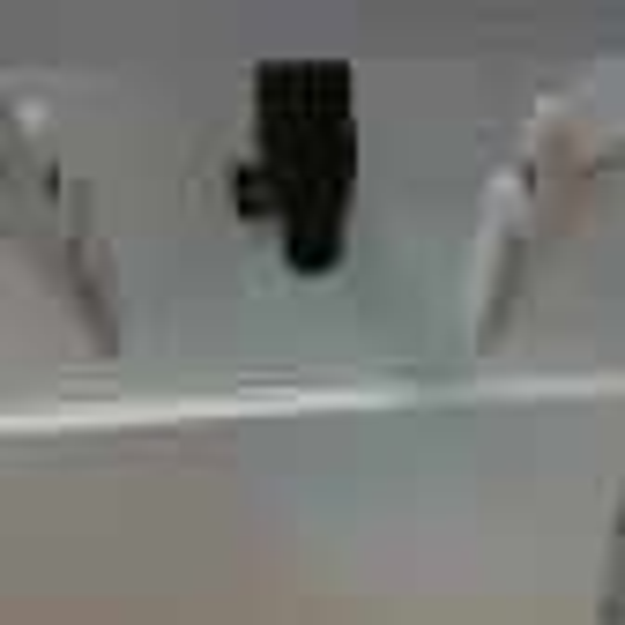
By my estimate, point (x=219, y=182) is 322 millimeters from the camera.
Of the black handle seen at (x=308, y=167) and point (x=197, y=212), the shallower in depth is the black handle seen at (x=308, y=167).
Seen from the camera, point (x=279, y=390) lies at a depth of 372 millimeters.
